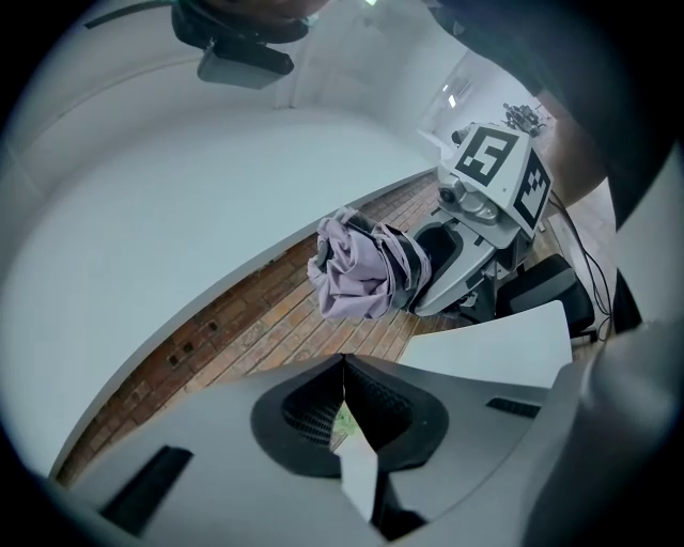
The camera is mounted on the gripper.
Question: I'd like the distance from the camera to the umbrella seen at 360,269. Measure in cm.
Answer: 9.9 centimeters

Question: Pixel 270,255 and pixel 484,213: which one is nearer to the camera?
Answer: pixel 484,213

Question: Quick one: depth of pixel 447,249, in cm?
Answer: 16.3 centimeters

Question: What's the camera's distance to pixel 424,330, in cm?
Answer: 78.3 centimeters

